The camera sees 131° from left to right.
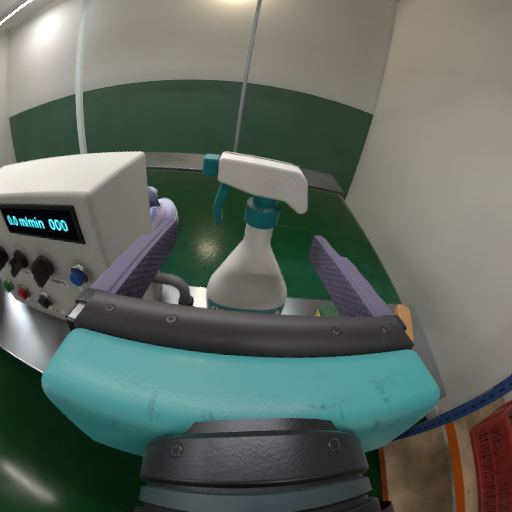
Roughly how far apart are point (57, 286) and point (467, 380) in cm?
151.5

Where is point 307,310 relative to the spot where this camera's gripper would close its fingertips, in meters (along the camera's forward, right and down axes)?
(0.195, 0.106, 0.118)

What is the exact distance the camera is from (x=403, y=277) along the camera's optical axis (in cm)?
136.7

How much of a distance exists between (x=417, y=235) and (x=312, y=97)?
157.9cm

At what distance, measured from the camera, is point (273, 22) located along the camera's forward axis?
1.246 metres

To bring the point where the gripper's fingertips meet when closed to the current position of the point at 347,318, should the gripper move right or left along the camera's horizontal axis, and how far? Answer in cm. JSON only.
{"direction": "right", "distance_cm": 4.7}

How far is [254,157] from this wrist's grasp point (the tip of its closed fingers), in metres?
0.074

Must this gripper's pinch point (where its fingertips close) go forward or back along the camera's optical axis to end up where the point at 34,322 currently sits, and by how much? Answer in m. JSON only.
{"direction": "forward", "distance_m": 0.052}

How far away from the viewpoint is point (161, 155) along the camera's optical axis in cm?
96.9

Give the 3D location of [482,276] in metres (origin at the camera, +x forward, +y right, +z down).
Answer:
(0.703, 1.123, 0.102)

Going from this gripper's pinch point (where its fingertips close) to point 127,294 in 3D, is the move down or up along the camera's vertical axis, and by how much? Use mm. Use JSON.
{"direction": "down", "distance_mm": 37}

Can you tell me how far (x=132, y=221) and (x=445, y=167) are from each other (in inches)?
62.98

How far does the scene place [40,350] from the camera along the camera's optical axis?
229 millimetres

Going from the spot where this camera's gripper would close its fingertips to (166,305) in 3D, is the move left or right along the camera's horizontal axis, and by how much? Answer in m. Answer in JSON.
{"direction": "left", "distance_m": 0.022}

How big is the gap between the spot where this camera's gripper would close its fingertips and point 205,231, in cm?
36.1

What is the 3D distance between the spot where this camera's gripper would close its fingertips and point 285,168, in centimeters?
7.3

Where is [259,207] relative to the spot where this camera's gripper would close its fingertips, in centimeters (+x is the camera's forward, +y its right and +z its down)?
(-0.9, 1.3, -2.7)

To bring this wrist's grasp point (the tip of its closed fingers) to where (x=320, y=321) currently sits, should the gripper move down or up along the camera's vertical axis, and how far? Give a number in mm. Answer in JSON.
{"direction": "down", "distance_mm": 41}

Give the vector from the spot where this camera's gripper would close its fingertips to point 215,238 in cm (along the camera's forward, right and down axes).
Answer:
(32.4, -8.7, -2.6)

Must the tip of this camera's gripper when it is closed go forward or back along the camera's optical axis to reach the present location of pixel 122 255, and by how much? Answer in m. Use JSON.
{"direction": "back", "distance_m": 0.087}
